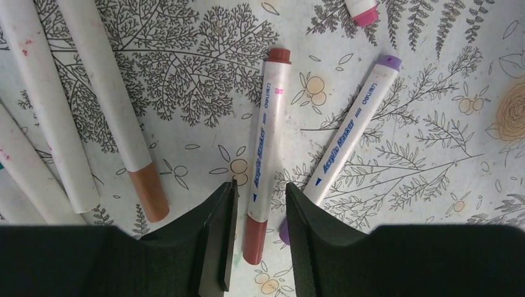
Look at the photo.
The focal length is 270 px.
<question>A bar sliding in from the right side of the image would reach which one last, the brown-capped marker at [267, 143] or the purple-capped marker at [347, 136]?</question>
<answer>The brown-capped marker</answer>
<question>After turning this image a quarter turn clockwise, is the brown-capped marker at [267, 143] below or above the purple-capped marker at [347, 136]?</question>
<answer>Above</answer>
